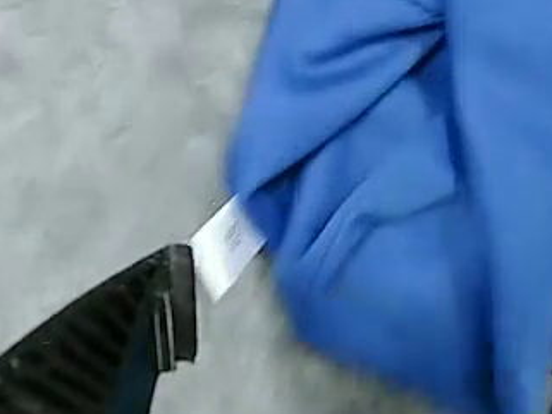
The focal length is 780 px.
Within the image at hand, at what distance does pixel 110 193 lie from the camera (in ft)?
0.58

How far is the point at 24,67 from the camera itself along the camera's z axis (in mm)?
171

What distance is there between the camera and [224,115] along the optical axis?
0.573 ft

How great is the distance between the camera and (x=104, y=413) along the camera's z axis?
9.5cm

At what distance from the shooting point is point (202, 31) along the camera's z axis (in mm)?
173

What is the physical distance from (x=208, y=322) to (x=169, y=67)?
5.8cm

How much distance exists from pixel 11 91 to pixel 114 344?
0.09 m

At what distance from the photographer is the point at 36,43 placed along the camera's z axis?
0.560ft

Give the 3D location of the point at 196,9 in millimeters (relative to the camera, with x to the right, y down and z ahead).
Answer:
(-18, -44, 172)

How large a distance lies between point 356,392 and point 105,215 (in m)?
0.07

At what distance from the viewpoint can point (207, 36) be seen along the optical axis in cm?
17.3

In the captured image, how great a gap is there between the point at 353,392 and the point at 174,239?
0.170ft

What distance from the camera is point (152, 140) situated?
17.5 cm

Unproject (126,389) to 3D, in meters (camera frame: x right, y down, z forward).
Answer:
(-0.020, 0.024, 0.103)

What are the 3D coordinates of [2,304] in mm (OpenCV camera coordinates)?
(-62, 22, 176)

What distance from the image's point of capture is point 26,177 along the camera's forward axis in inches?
6.82

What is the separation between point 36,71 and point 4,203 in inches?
1.21
